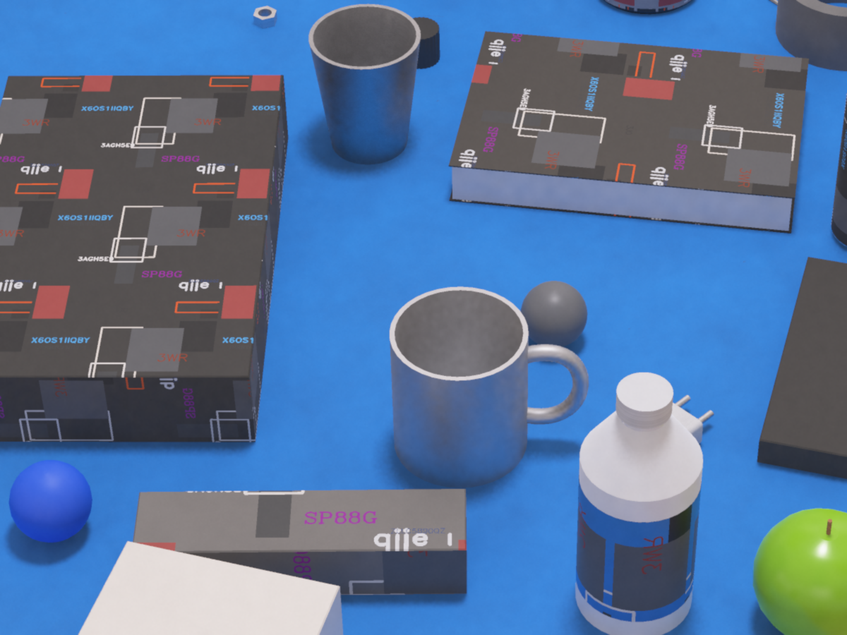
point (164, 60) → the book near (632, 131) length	0.4 metres
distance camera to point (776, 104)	1.7 metres
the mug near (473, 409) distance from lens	1.4 metres
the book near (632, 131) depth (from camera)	1.6 metres
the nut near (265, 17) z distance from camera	1.8 metres
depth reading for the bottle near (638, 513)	1.3 metres
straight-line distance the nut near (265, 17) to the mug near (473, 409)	0.5 metres
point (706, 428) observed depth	1.5 metres
